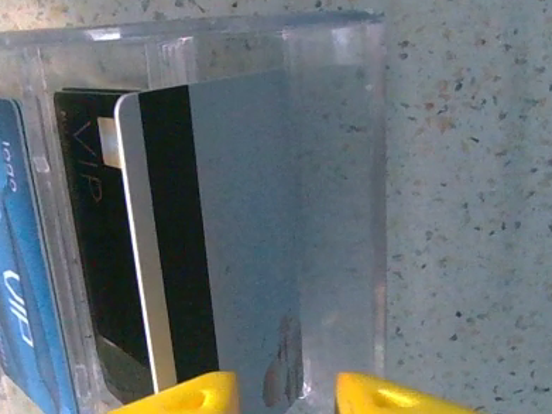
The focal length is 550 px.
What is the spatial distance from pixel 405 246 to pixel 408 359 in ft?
0.131

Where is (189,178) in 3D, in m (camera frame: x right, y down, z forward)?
(-0.016, -0.005, 0.105)

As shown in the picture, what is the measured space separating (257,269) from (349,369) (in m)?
0.071

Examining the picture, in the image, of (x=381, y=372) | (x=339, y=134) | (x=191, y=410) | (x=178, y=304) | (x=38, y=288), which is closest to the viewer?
(x=191, y=410)

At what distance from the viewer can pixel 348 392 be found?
83 millimetres

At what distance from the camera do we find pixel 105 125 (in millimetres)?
120

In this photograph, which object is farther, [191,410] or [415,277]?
[415,277]

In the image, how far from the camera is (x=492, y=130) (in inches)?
6.27

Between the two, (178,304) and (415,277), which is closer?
(178,304)

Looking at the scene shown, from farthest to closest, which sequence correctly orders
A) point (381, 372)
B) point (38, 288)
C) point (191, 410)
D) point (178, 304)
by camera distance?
1. point (381, 372)
2. point (38, 288)
3. point (178, 304)
4. point (191, 410)

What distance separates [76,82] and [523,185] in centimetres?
13.3

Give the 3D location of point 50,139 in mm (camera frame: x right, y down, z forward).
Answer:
(-47, -14, 115)

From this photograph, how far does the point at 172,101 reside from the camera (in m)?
0.100

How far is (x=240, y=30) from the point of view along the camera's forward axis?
0.149 m

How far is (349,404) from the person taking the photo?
0.079m

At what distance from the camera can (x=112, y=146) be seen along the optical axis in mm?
120

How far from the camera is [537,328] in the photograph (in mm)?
179

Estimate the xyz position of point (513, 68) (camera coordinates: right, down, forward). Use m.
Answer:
(0.067, -0.039, 0.154)

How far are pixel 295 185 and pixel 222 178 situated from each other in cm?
4.9

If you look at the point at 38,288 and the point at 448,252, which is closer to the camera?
the point at 38,288

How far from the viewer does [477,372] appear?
184 mm

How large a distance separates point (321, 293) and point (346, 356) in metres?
0.025

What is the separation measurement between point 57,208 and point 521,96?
127 mm
